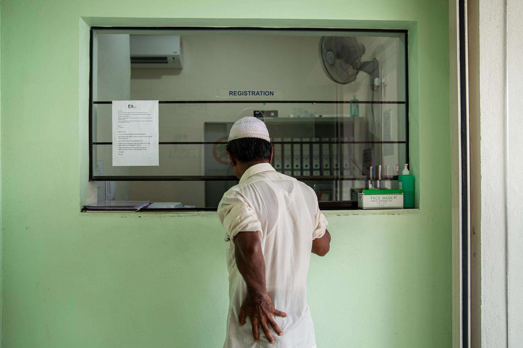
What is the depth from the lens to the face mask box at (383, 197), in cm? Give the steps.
Edges: (357, 199), (403, 199)
Physical size across the view ≈ 27.0 cm
Size in pixels = 403 - 357 = 46 px
Focal length ≈ 300 px
Distance = focal length × physical size / size in pixels = 300 × 27.0 / 46 = 176.1 cm
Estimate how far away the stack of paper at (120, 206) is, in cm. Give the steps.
Edges: (84, 205), (147, 206)
Physical size across the view ≈ 35.1 cm
Size in pixels = √((147 - 84)² + (206 - 205)²) = 63 px
Distance = focal length × physical size / size in pixels = 300 × 35.1 / 63 = 167.1 cm
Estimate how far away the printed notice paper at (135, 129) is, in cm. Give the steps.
Edges: (135, 100), (135, 166)
Physical size across the view ≈ 39.6 cm
Size in pixels = 166 - 100 = 66 px
Distance = focal length × physical size / size in pixels = 300 × 39.6 / 66 = 180.0 cm
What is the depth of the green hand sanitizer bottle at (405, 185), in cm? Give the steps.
Edges: (406, 163), (406, 208)
Physical size across the view ≈ 26.7 cm
Size in pixels = 208 - 163 = 45 px
Distance = focal length × physical size / size in pixels = 300 × 26.7 / 45 = 178.0 cm
